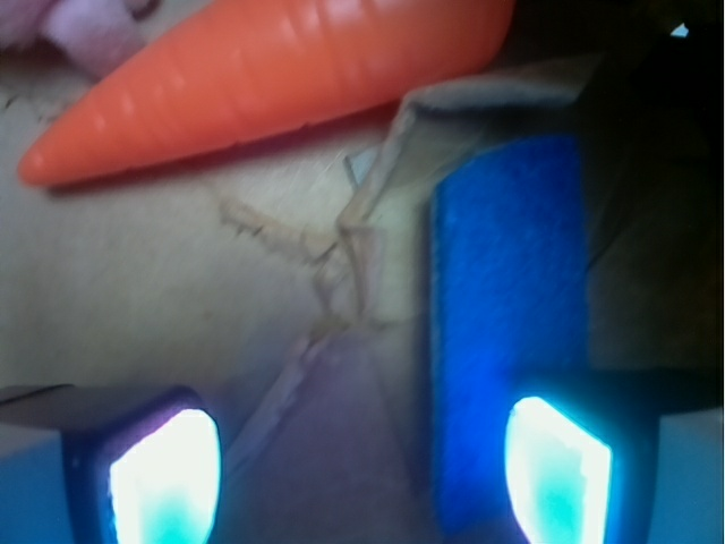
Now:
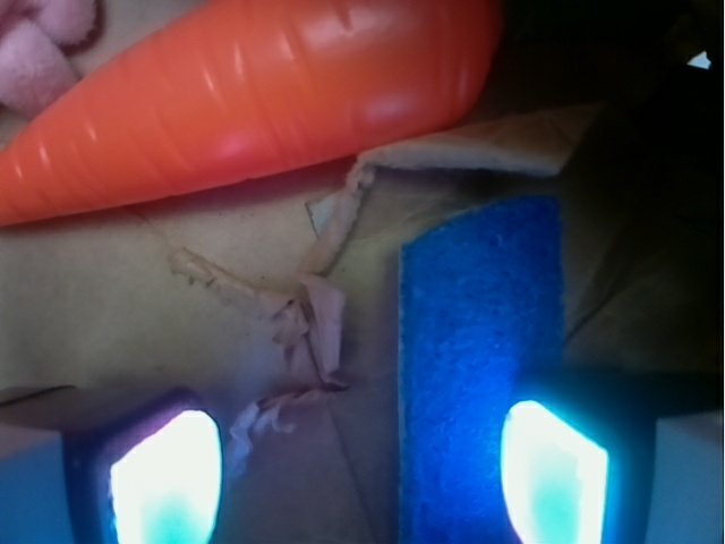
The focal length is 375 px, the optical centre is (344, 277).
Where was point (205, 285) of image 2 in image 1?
[253, 233]
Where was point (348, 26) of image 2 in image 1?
out of view
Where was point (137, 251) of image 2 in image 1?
[189, 202]
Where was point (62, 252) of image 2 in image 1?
[116, 204]
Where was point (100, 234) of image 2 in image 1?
[154, 187]
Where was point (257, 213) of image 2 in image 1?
[301, 167]
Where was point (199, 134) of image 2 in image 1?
[271, 77]
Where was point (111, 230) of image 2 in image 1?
[165, 183]
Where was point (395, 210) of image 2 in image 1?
[427, 161]
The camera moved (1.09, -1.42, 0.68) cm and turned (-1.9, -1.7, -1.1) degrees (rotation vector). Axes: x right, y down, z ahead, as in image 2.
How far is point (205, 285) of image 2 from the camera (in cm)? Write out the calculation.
Same point in image 1: (253, 233)
Lens distortion: small
Corrected for the turn = (253, 233) rotated by (1.9, 1.7, 1.1) degrees = (265, 219)
Shift in y = 219 - 285 = -66 px
Pixels from centre = 219 - 277 = -58 px
Depth = (focal length · move down - pixels from centre · move ahead) / shift = (375 · (-1.42) - (-58) · 0.68) / (-66) = (-532.5 - (-39.44)) / (-66) = -493.06 / (-66) = 7.5 cm
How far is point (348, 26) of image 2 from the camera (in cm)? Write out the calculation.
Same point in image 1: out of view, so can't triangulate
Depth by eye ≈ 4.6 cm
